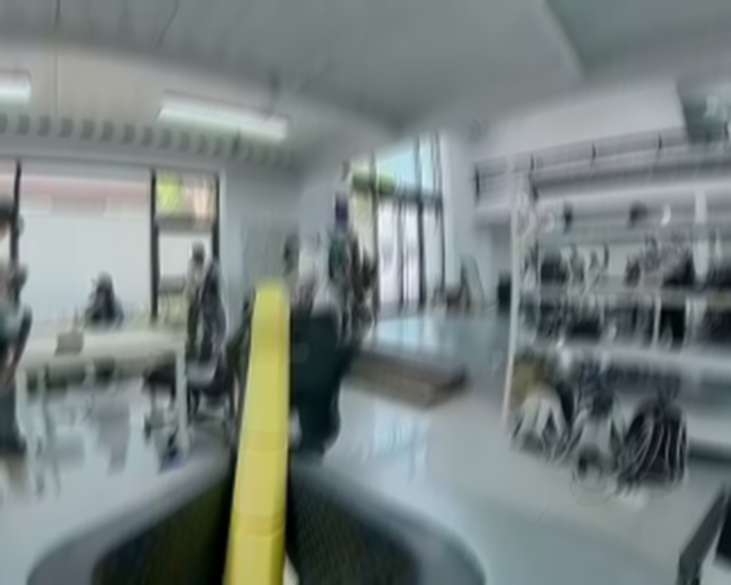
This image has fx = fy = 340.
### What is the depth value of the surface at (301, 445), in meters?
1.47

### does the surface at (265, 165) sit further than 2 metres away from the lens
Yes.

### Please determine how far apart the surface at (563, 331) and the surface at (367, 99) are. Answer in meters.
2.66

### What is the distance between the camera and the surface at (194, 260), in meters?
3.74

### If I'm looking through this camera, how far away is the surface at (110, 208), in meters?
3.34

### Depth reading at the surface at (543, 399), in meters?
2.20

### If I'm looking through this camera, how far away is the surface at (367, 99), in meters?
3.19

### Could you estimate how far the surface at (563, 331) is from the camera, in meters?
2.59

